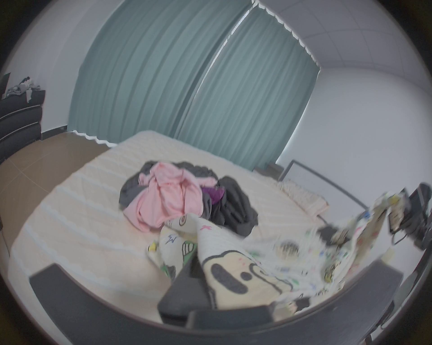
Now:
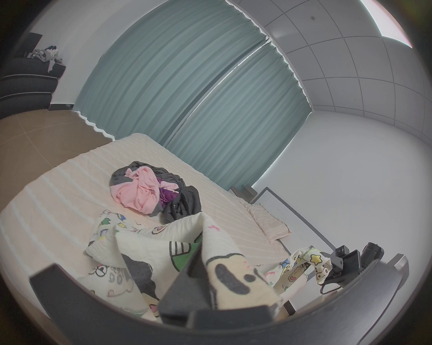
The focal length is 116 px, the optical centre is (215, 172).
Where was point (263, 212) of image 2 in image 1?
[296, 188]
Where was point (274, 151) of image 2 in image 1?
[292, 119]
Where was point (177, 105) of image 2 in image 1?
[177, 91]
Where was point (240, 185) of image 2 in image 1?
[264, 164]
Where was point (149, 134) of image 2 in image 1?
[155, 129]
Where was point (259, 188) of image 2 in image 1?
[285, 162]
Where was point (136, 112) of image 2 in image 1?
[134, 111]
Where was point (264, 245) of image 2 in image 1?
[310, 224]
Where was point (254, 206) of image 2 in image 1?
[285, 183]
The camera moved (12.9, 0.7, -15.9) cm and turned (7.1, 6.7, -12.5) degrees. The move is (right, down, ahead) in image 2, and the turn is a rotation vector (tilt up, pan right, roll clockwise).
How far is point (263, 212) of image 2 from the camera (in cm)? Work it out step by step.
Match in image 1: (296, 188)
Lens distortion: too large to triangulate
Depth ~ 156.2 cm
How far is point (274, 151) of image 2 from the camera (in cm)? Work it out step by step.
Match in image 1: (292, 119)
Lens distortion: too large to triangulate
Depth ~ 205.2 cm
